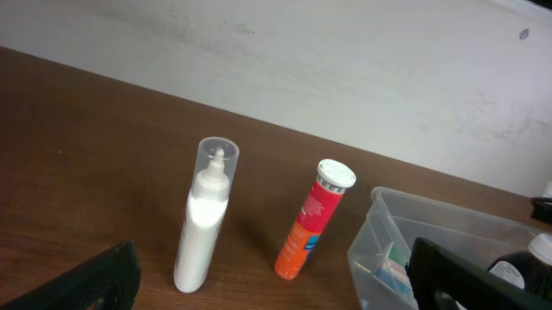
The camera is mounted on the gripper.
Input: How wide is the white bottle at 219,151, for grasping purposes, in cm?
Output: 2.6
